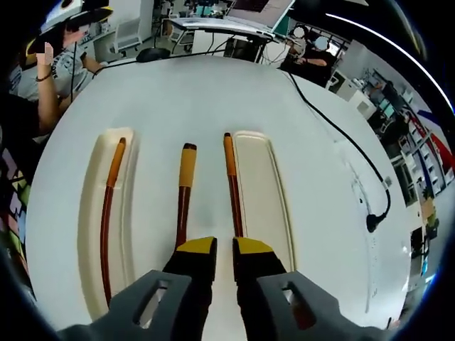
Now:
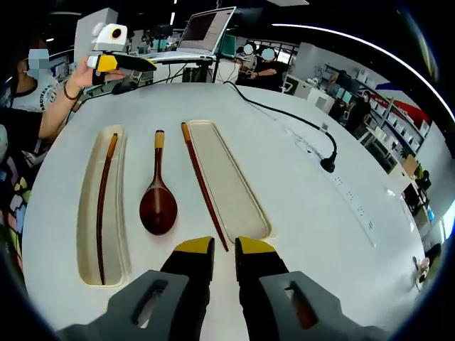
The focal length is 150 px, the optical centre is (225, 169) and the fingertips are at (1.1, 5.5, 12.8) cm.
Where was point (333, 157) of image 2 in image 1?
[381, 218]
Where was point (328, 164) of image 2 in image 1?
[372, 223]
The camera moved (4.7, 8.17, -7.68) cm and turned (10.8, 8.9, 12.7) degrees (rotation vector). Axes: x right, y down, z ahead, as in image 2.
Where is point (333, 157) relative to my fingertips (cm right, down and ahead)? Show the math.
Same point in image 1: (381, 218)
Lens distortion: too large to triangulate
Estimated depth: about 25.0 cm
Right of the camera: about 22.3 cm
Down from the camera: about -2.6 cm
Offset = (right, down, depth) - fingertips = (22.3, -2.6, 25.0) - (1.1, 5.5, 12.8) = (21.2, -8.1, 12.2) cm
If I closed now, would that point be between the fingertips? no
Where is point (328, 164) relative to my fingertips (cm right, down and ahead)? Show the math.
Same point in image 1: (372, 223)
Lens distortion: too large to triangulate
Estimated depth: about 26.0 cm
Right of the camera: about 21.3 cm
Down from the camera: about -1.1 cm
Offset = (right, down, depth) - fingertips = (21.3, -1.1, 26.0) - (1.1, 5.5, 12.8) = (20.2, -6.6, 13.2) cm
If I closed now, would that point be between the fingertips? no
